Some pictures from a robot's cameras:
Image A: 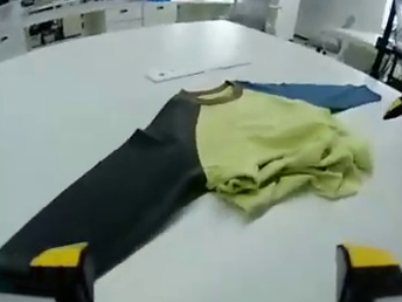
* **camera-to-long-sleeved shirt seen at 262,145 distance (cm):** 35.1
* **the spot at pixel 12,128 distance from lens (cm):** 36.4
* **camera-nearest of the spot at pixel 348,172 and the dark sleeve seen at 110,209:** dark sleeve seen at 110,209
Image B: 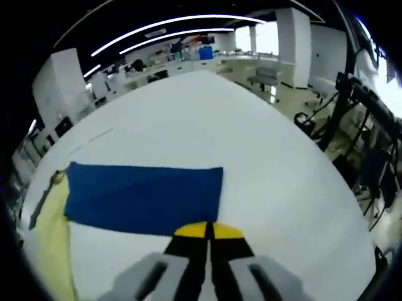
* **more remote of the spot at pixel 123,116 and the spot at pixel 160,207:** spot at pixel 123,116
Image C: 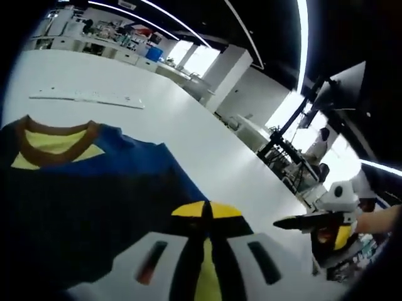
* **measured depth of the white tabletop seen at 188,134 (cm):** 31.0
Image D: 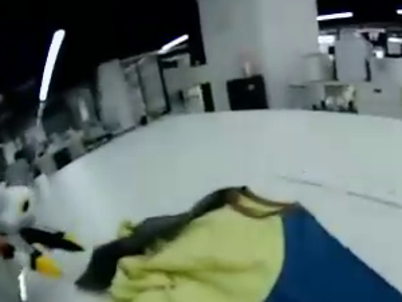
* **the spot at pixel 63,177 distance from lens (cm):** 140.7
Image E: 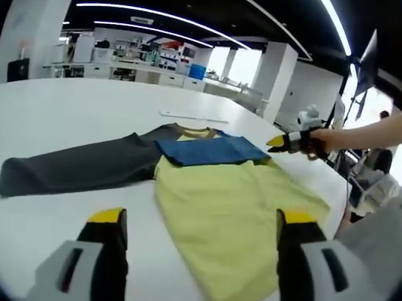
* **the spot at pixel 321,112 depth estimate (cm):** 367.6
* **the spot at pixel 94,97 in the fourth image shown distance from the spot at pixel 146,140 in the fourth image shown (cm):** 460.0
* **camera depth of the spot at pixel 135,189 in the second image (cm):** 16.1
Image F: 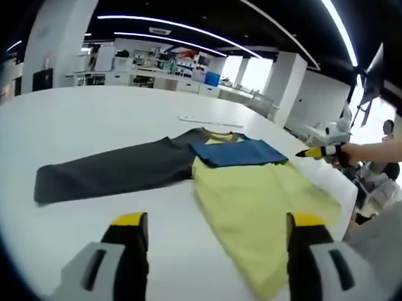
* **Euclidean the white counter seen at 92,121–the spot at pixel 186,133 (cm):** 31.1
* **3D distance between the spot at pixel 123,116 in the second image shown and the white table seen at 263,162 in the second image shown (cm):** 47.2
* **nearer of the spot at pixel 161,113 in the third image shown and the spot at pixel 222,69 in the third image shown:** spot at pixel 161,113 in the third image shown
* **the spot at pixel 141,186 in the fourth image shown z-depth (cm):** 77.2
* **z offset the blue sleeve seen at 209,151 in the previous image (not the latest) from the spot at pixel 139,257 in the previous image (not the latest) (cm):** 24.7
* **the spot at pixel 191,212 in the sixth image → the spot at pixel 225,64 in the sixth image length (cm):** 750.7
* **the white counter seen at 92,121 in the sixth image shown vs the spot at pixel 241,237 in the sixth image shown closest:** spot at pixel 241,237 in the sixth image shown
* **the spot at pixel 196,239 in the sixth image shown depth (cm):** 16.7
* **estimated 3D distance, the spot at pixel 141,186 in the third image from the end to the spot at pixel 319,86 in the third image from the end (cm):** 246.7
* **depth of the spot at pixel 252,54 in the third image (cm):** 344.7
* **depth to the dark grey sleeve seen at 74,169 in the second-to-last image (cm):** 19.9
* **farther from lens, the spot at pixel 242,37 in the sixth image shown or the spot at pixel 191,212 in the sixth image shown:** spot at pixel 242,37 in the sixth image shown
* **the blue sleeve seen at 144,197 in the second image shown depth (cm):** 14.9
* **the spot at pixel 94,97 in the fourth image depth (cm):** 544.5
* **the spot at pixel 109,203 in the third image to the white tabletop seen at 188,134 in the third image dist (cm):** 24.2
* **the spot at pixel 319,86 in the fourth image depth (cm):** 269.9
